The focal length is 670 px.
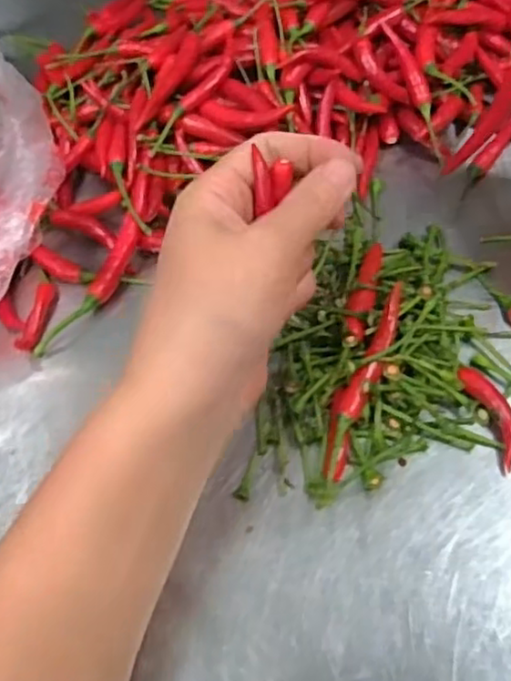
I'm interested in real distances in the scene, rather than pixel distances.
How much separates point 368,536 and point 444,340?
0.332ft

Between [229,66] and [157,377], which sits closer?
[157,377]

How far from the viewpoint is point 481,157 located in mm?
399

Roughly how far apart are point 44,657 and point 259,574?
9.5cm

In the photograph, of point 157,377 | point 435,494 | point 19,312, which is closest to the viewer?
point 157,377

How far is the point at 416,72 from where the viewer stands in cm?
39.0

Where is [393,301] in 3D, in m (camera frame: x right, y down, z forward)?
(0.067, -0.019, 0.318)

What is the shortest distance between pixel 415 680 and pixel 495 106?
262mm

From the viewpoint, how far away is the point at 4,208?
14.23 inches

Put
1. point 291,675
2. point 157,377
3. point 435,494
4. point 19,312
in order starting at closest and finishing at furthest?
1. point 157,377
2. point 291,675
3. point 435,494
4. point 19,312

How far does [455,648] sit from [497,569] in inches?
1.43

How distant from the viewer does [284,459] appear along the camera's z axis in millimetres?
321

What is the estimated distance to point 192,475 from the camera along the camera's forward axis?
0.853 feet

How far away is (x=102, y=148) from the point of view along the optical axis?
0.398 metres

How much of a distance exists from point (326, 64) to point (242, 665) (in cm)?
31.1

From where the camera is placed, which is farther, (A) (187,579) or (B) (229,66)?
(B) (229,66)

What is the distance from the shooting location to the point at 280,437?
0.325 metres

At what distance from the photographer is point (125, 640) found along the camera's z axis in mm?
257

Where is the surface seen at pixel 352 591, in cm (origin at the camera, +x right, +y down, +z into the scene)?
(4.2, 10.5, 29.1)

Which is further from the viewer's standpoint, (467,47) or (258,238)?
(467,47)

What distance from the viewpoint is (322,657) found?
0.921ft

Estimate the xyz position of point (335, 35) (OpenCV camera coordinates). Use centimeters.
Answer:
(5.1, -19.5, 41.0)

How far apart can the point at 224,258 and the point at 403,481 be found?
0.141 m
